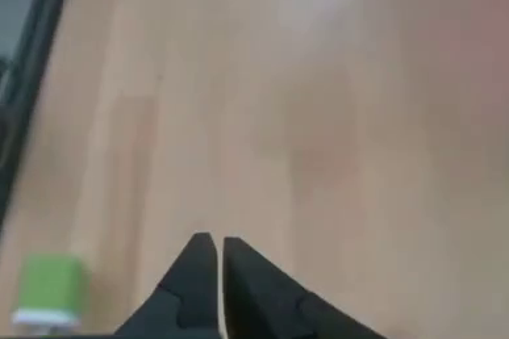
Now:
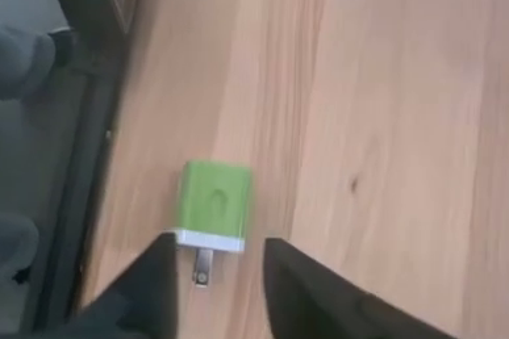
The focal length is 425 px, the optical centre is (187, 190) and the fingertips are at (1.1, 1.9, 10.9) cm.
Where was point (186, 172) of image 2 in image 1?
[29, 266]
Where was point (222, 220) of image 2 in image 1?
[52, 297]
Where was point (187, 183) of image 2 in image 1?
[28, 273]
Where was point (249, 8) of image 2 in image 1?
[98, 143]
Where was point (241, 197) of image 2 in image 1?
[69, 279]
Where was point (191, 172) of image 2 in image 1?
[32, 265]
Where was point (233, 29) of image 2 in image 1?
[87, 159]
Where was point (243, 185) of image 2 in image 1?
[72, 270]
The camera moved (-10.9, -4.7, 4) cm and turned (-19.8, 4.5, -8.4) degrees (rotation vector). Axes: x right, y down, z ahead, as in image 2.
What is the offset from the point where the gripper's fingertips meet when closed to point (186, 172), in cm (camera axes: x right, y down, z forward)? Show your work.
Match in image 1: (29, 266)
Lens distortion: small
Without the rotation = (29, 266) rotated by (19.8, -4.5, 8.4) degrees = (-11, 90)
Shift in x = -11 − 186 = -197 px
Pixels from centre = -11 − 187 = -198 px
Depth = (focal length × move right − pixels from centre × move ahead) / shift = (425 × (-10.9) − (-198) × 4) / (-197) = (-4632.5 − (-792)) / (-197) = -3840.5 / (-197) = 19.5 cm
Right of the camera = (x − centre x) × depth / focal length = (186 − 187) × 19.5 / 425 = 0.0 cm
Down from the camera = (y − centre y) × depth / focal length = (172 − 190) × 19.5 / 425 = -0.8 cm
From the fingertips = (right, down, depth) − fingertips = (0.0, -0.8, 19.5) − (1.1, 1.9, 10.9) = (-1.1, -2.7, 8.6) cm
Between the fingers? no
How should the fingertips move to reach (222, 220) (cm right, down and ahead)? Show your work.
Match in image 1: (52, 297)
Lens distortion: small
Without the rotation = (52, 297) rotated by (19.8, -4.5, 8.4) degrees = (13, 126)
Shift in x = 13 − 222 = -209 px
Pixels from centre = 13 − 187 = -174 px
Depth = (focal length × move right − pixels from centre × move ahead) / shift = (425 × (-10.9) − (-174) × 4) / (-209) = (-4632.5 − (-696)) / (-209) = -3936.5 / (-209) = 18.8 cm
Right of the camera = (x − centre x) × depth / focal length = (222 − 187) × 18.8 / 425 = 1.5 cm
Down from the camera = (y − centre y) × depth / focal length = (220 − 190) × 18.8 / 425 = 1.3 cm
From the fingertips = (right, down, depth) − fingertips = (1.5, 1.3, 18.8) − (1.1, 1.9, 10.9) = (0.4, -0.6, 7.9) cm
Between the fingers? no
